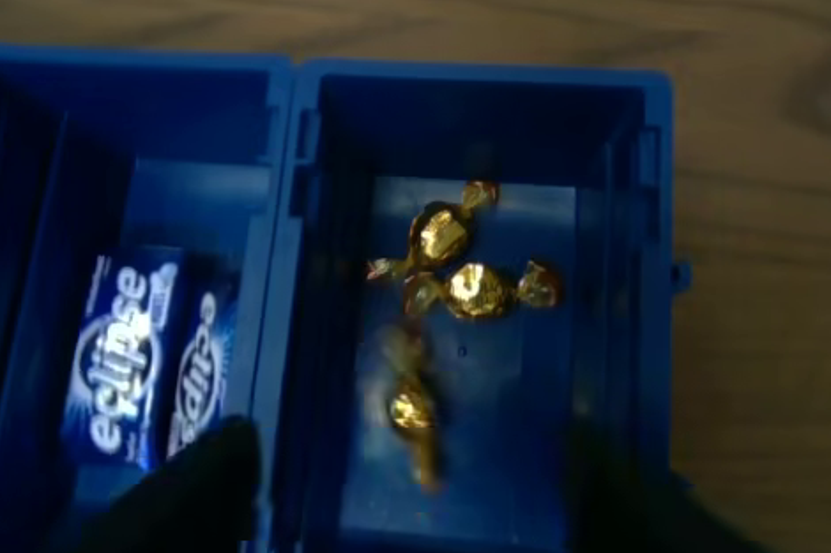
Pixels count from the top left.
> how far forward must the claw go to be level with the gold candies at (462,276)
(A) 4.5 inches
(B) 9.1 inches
A
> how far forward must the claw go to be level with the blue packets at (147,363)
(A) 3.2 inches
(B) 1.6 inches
A
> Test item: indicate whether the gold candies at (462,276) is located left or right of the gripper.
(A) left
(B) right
B
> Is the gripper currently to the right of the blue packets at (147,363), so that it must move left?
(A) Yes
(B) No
A
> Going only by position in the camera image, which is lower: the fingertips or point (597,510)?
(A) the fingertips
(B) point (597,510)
B
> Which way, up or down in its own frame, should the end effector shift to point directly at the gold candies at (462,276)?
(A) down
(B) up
A
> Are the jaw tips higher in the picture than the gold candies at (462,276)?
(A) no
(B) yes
A
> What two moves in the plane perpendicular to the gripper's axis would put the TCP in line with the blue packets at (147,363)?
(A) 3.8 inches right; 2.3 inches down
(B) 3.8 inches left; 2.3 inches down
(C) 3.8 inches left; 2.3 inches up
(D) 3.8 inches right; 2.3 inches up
B
